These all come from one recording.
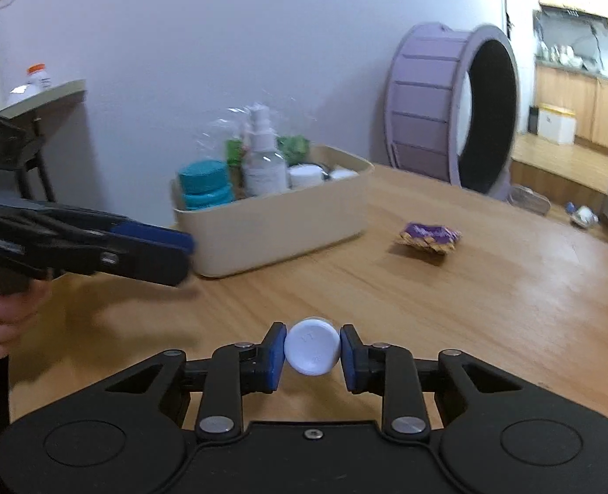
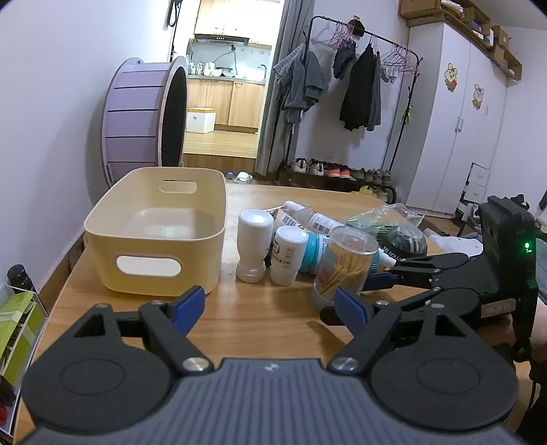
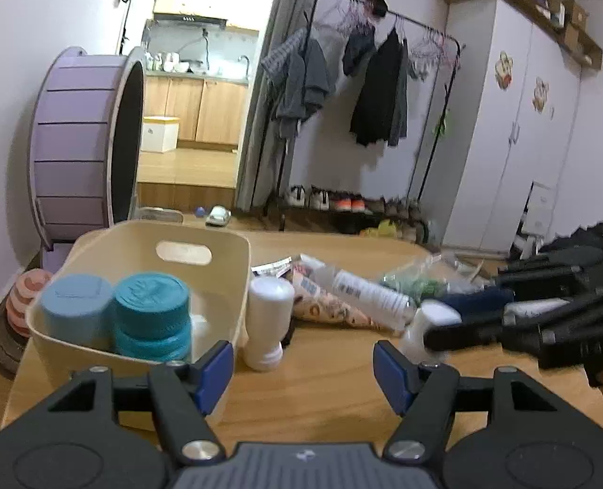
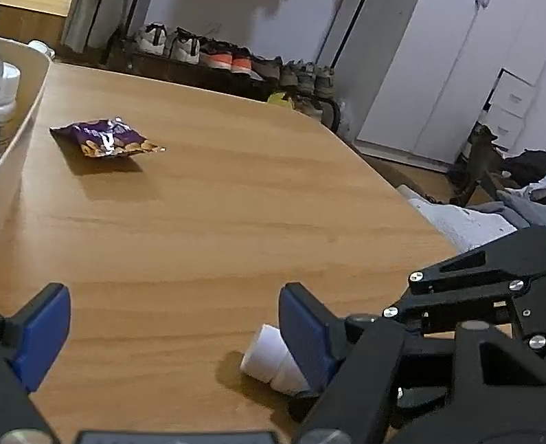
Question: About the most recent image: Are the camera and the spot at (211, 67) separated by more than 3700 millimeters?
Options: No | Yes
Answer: No

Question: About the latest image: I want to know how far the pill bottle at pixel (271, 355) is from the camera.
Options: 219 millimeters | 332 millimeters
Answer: 219 millimeters

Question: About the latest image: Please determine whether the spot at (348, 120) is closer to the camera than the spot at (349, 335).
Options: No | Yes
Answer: No

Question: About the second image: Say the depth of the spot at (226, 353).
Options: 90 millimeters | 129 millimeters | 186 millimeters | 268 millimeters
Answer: 186 millimeters

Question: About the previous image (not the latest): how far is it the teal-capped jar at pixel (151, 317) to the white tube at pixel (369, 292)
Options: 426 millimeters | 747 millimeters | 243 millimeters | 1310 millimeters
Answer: 243 millimeters

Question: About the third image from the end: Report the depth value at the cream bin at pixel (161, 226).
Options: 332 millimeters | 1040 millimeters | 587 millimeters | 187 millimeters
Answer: 332 millimeters

